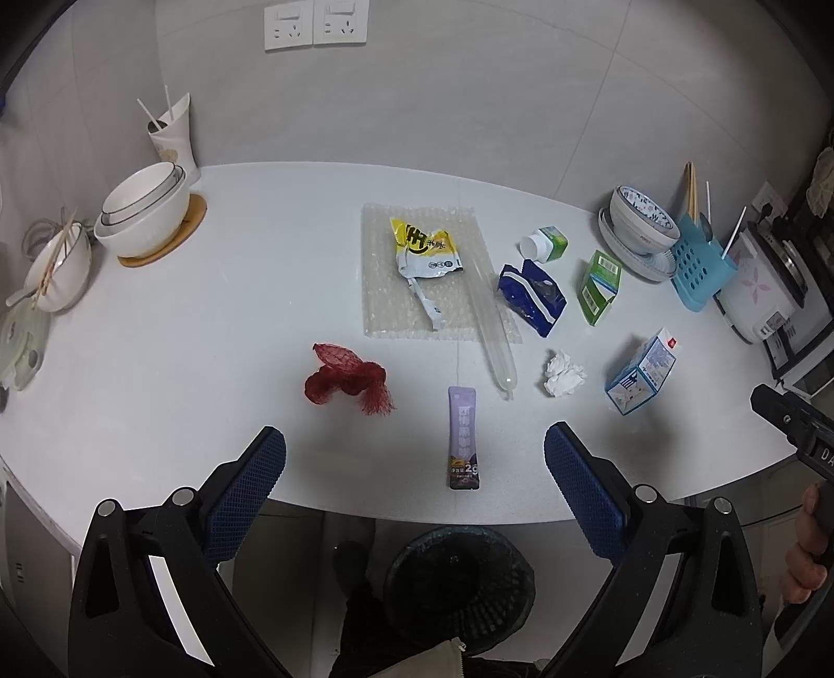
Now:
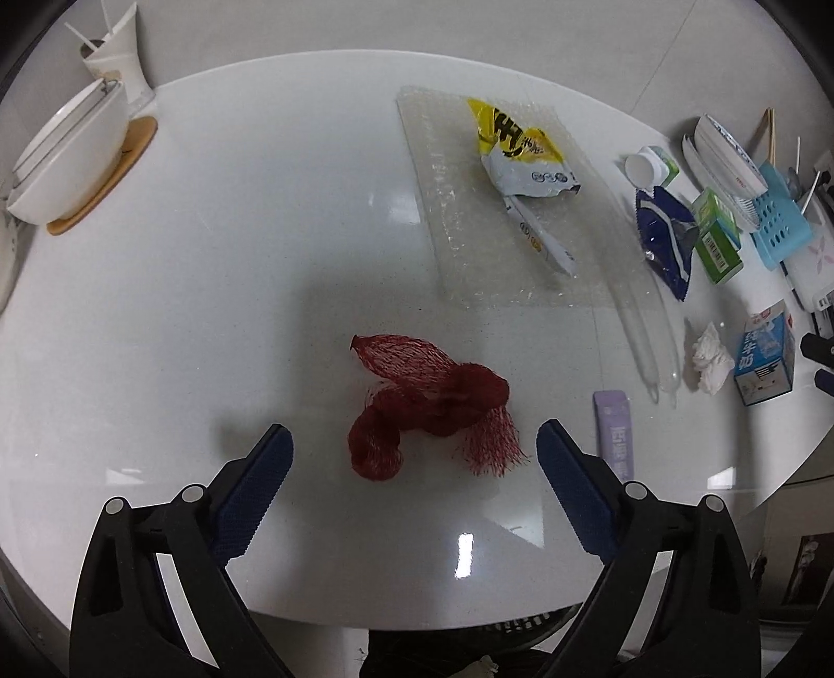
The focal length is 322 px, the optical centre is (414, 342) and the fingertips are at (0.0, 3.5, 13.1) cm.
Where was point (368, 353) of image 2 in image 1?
[320, 352]
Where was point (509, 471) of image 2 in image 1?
[382, 414]
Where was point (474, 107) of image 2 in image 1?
[395, 225]
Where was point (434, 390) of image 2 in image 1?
[350, 372]
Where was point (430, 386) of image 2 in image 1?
[347, 368]
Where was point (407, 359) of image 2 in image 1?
[339, 357]
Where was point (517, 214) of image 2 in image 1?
[413, 288]
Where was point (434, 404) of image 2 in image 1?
[348, 376]
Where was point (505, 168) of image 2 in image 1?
[411, 261]
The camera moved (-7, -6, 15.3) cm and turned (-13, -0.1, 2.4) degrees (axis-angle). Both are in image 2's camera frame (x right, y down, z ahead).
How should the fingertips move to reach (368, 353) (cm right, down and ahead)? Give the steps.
Match in image 1: (320, 352)
Lens distortion: small
Without the rotation = (320, 352) rotated by (13, 0.1, -2.4) degrees = (318, 282)
Shift in y = 282 - 353 = -71 px
Pixels from centre = 282 - 342 = -60 px
Depth = (focal length * move down - pixels from centre * move ahead) / shift = (322 * (-6) - (-60) * 15.3) / (-71) = (-1932 - (-918)) / (-71) = -1014 / (-71) = 14.3 cm
Right of the camera = (x - centre x) * depth / focal length = (368 - 414) * 14.3 / 322 = -2.0 cm
Down from the camera = (y - centre y) * depth / focal length = (353 - 342) * 14.3 / 322 = 0.5 cm
From the fingertips = (right, down, depth) - fingertips = (-2.0, 0.5, 14.3) - (0.0, 3.5, 13.1) = (-2.0, -3.0, 1.2) cm
Between the fingers? no
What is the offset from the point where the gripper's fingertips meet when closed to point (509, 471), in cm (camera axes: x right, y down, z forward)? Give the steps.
Match in image 1: (382, 414)
Lens distortion: small
Without the rotation = (382, 414) rotated by (13, 0.1, -2.4) degrees = (385, 341)
Shift in y = 341 - 471 = -130 px
Pixels from centre = 341 - 342 = -1 px
Depth = (focal length * move down - pixels from centre * move ahead) / shift = (322 * (-6) - (-1) * 15.3) / (-130) = (-1932 - (-15.3)) / (-130) = -1916.7 / (-130) = 14.7 cm
Right of the camera ≈ 4.7 cm
Down from the camera ≈ 6.5 cm
From the fingertips = (right, down, depth) - fingertips = (4.7, 6.5, 14.7) - (0.0, 3.5, 13.1) = (4.7, 3.0, 1.6) cm
Between the fingers? no
